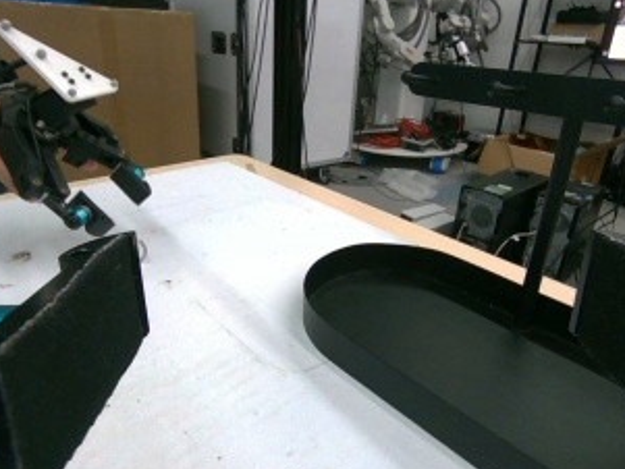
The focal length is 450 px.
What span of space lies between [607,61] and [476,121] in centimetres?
197.0

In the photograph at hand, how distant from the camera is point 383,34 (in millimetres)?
2627

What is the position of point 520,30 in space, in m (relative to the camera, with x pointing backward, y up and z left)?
(-2.918, 1.335, -1.352)

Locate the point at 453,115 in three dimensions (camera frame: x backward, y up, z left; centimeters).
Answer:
(-324.1, 86.0, -101.4)

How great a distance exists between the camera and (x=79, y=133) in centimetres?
40.8

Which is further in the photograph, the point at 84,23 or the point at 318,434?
the point at 84,23

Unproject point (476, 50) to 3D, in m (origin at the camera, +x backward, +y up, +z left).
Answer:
(-2.991, 1.226, -1.092)

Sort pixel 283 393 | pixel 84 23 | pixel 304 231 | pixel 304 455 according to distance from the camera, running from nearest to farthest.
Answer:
1. pixel 304 455
2. pixel 283 393
3. pixel 304 231
4. pixel 84 23

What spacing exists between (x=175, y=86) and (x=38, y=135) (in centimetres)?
173.3

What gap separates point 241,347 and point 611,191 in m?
2.81

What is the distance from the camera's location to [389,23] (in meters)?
2.61

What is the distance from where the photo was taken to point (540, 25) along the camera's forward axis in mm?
2938

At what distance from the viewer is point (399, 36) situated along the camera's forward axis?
9.259 feet

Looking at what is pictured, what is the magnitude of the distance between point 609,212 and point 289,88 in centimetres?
190.5

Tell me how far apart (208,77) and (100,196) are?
1.97 metres

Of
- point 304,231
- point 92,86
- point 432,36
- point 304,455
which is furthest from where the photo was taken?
point 432,36

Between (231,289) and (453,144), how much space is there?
292.3cm

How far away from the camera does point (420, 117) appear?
3225 millimetres

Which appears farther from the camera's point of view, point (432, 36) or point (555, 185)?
point (432, 36)

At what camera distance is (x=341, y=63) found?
97.99 inches

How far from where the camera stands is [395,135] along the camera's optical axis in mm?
2989

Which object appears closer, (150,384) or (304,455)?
(304,455)

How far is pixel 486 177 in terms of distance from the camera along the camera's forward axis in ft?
5.57
